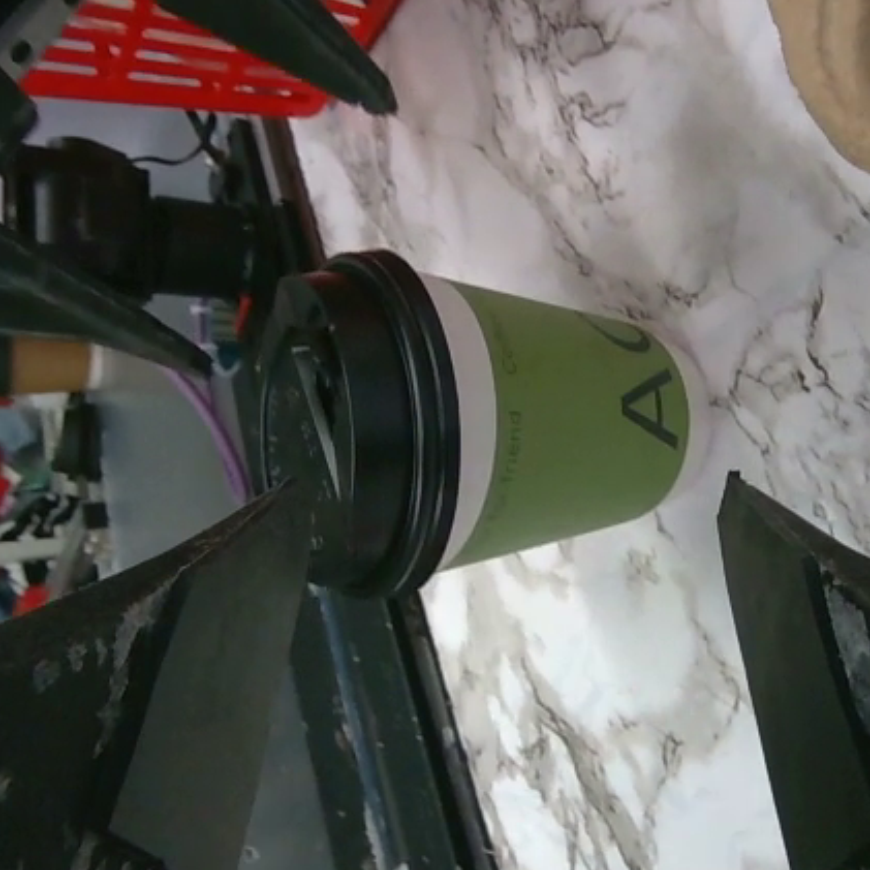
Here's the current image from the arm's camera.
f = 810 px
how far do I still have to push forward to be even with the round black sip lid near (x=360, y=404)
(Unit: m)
0.03 m
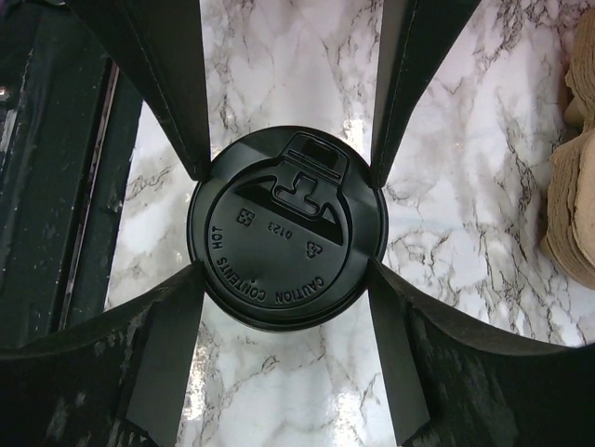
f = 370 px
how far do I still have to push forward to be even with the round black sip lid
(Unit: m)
0.02 m
